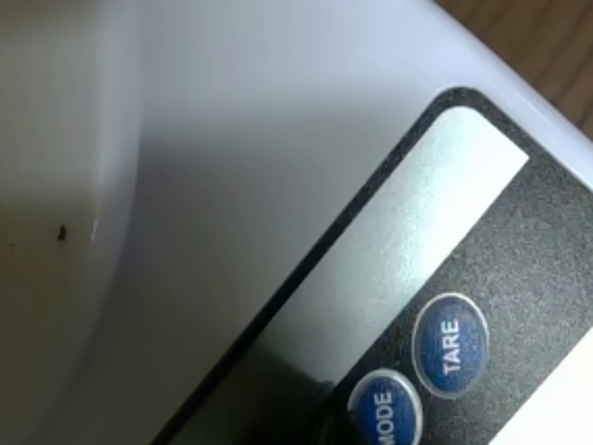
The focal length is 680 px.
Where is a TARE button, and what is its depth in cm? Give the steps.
Pixel: (450, 337)
Edges: (450, 294), (450, 398)
Apparent size = 398 - 294 = 104 px
Actual size ≈ 1.5 cm
Depth = focal length * actual size / apparent size = 680 * 1.5 / 104 = 9.8 cm
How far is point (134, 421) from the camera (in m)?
0.10
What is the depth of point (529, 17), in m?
0.11
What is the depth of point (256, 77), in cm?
8.8
